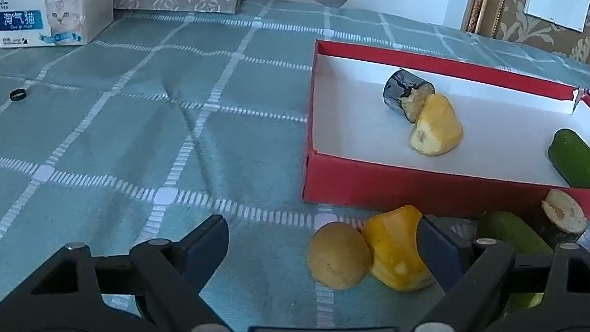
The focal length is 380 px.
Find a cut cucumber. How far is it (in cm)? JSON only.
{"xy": [572, 157], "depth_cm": 26.2}
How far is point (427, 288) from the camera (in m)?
0.175
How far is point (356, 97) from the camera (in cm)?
33.3
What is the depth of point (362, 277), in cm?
16.3
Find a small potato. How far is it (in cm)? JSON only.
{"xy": [340, 258], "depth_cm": 15.9}
